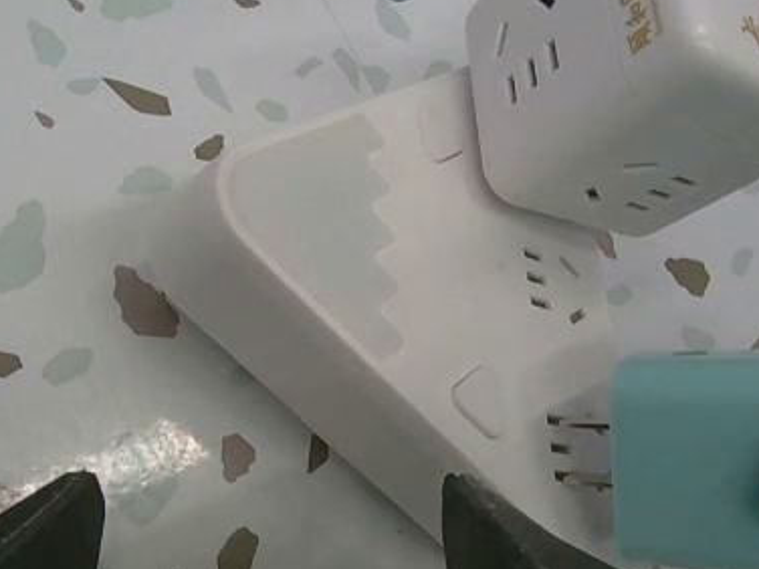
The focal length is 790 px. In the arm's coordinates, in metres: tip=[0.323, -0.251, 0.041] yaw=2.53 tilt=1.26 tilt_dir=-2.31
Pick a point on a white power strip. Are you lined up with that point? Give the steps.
White power strip: pixel (362, 275)
Where the gripper would land if it went straight down: (224, 523)
Gap right in the picture ~ 0.014 m
Gap up in the picture ~ 0.043 m
Picture right, in the arm's axes = (cos(yaw), sin(yaw)) = (cos(2.53), sin(2.53)) = (-0.819, 0.574)
Picture up, in the arm's axes = (-sin(yaw), cos(yaw)) = (-0.574, -0.819)
Move = gap right * picture right + gap up * picture up = 0.014 * (-0.819, 0.574) + 0.043 * (-0.574, -0.819) = (-0.036, -0.027) m
Target = tip + move = (0.323, -0.251) + (-0.036, -0.027) = (0.287, -0.278) m
Length of the move = sqrt((-0.036)**2 + (-0.027)**2) = 0.045 m
Lined up (within 0.02 m)? 0.045 >= 0.02, so no
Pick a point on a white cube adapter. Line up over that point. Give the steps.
White cube adapter: pixel (655, 43)
Where the gripper would land if it went straight down: (224, 523)
Gap right in the picture ~ 0.052 m
Gap up in the picture ~ 0.073 m
Picture right, in the arm's axes = (cos(yaw), sin(yaw)) = (cos(2.53), sin(2.53)) = (-0.819, 0.574)
Picture up, in the arm's axes = (-sin(yaw), cos(yaw)) = (-0.574, -0.819)
Move = gap right * picture right + gap up * picture up = 0.052 * (-0.819, 0.574) + 0.073 * (-0.574, -0.819) = (-0.084, -0.030) m
Target = tip + move = (0.323, -0.251) + (-0.084, -0.030) = (0.239, -0.281) m
Length of the move = sqrt((-0.084)**2 + (-0.030)**2) = 0.089 m
Lined up to begin with (within 0.02 m)? 0.089 >= 0.02, so no
